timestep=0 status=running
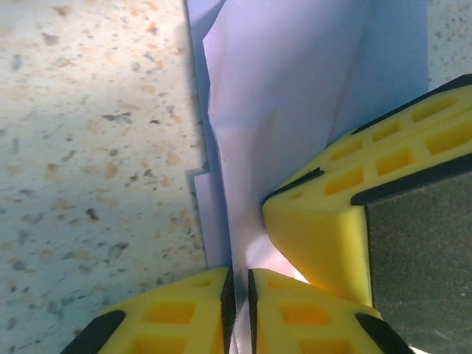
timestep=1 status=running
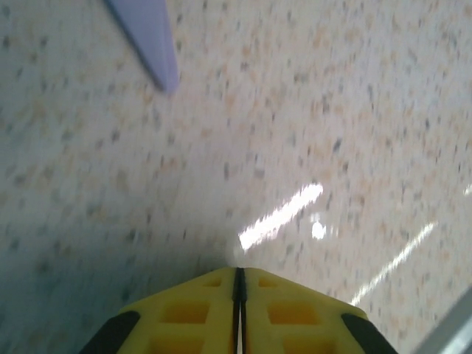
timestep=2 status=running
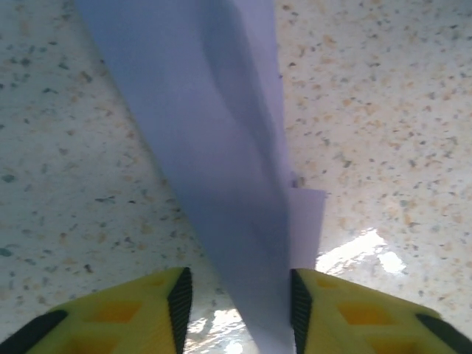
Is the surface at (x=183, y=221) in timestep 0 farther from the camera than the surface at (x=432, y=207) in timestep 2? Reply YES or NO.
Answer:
NO.
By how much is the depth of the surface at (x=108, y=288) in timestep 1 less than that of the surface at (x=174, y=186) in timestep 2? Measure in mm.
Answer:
20 millimetres.
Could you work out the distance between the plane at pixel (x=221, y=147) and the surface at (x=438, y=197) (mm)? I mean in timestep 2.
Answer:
Roughly 88 millimetres.
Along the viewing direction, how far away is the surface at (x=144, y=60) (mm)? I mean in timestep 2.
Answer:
Roughly 100 millimetres.
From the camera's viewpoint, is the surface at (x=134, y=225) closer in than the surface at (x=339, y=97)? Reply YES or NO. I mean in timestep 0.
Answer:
YES.
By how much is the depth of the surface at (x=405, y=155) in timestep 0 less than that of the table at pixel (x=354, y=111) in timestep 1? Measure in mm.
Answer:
47 millimetres.
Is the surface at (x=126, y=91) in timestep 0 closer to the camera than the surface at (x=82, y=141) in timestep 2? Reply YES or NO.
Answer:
YES.
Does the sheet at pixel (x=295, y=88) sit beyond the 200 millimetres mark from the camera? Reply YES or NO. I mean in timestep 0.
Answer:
NO.
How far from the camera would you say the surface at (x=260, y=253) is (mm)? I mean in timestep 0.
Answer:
Roughly 95 millimetres.
